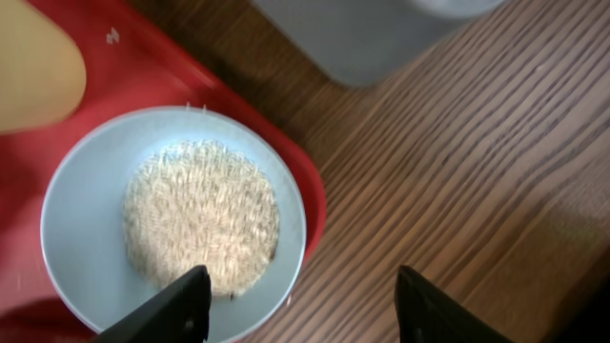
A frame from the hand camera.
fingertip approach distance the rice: 3 inches
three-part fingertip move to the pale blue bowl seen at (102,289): left 4 inches, down 2 inches, forward 2 inches
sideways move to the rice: left 2 inches
